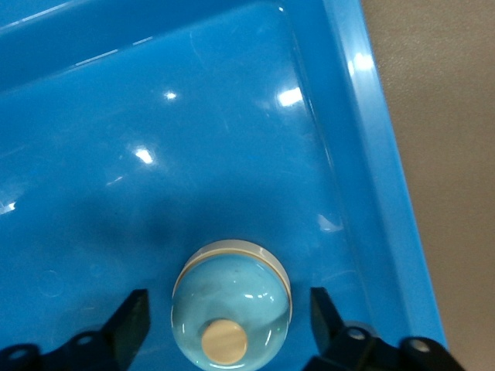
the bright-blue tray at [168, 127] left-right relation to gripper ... left
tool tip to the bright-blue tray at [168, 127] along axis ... 5mm
